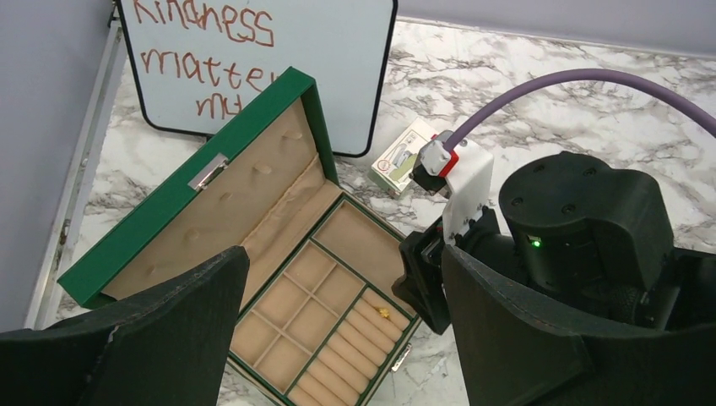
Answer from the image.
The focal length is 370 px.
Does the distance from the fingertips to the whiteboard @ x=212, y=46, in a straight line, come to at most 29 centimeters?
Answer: no
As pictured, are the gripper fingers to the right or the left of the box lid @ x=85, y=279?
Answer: right
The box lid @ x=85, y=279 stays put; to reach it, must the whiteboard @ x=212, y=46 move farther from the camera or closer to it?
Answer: closer
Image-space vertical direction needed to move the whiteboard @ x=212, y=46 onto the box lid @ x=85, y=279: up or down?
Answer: down
